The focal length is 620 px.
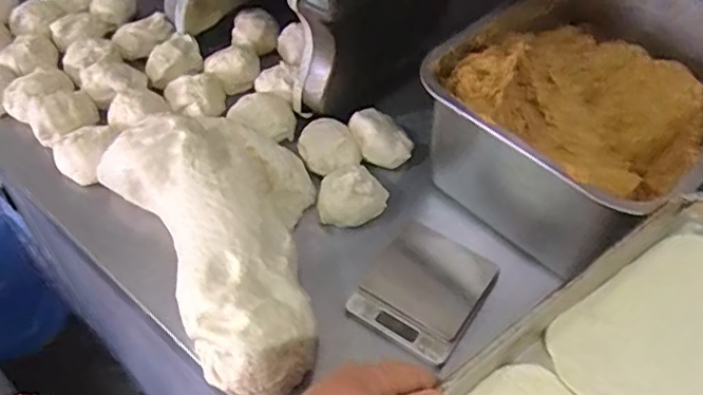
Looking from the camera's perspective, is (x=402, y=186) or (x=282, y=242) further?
(x=402, y=186)

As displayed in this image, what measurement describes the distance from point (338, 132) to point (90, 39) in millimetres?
369

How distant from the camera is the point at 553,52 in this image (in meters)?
0.703

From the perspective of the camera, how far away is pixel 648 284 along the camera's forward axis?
1.493 ft

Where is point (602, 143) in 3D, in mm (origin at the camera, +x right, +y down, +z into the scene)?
(249, -54, 613)

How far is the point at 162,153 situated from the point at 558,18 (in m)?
0.494

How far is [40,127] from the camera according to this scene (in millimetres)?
719

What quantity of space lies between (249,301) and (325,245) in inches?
5.84

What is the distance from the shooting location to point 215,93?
0.763m

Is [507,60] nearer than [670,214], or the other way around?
[670,214]

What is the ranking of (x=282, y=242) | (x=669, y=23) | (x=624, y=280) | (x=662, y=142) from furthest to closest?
1. (x=669, y=23)
2. (x=662, y=142)
3. (x=282, y=242)
4. (x=624, y=280)

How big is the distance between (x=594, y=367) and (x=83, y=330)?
1.284 m

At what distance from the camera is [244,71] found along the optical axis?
79.8 centimetres

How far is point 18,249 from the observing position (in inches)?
47.39

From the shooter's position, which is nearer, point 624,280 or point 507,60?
point 624,280

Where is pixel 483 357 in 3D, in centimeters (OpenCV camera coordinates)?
(8.6, 10.4, 40.2)

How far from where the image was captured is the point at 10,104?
0.739 metres

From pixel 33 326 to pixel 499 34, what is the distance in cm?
122.2

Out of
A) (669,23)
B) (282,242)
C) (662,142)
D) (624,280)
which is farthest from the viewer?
(669,23)

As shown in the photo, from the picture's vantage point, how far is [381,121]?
709 mm

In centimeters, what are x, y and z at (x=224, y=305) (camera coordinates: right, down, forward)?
(-10.9, 9.3, 53.1)

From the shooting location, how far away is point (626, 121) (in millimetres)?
671

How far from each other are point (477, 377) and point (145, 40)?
2.119 ft
